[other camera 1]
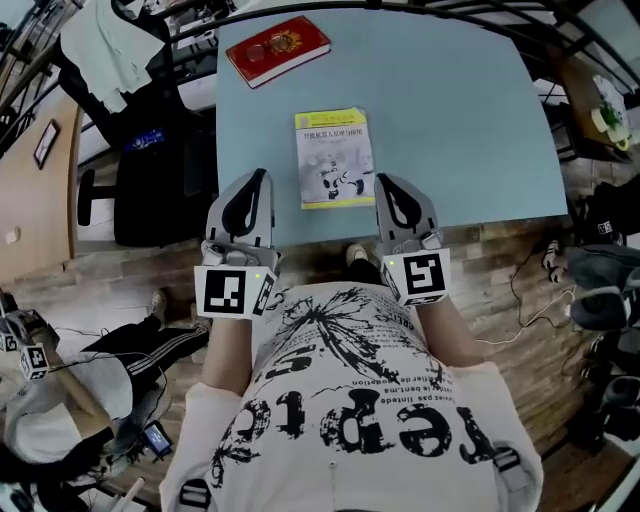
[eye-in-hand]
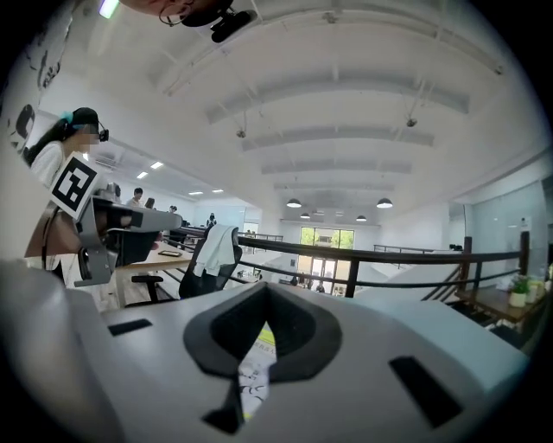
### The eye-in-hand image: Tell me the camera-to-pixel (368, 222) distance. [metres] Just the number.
5.24

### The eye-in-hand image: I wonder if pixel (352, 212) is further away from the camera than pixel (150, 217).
Yes

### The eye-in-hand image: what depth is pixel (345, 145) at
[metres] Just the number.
3.10

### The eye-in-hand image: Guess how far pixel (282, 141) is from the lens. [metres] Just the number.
3.29

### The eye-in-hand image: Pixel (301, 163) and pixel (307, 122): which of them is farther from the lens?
pixel (301, 163)

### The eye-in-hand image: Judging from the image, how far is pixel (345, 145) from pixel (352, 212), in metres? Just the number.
3.52

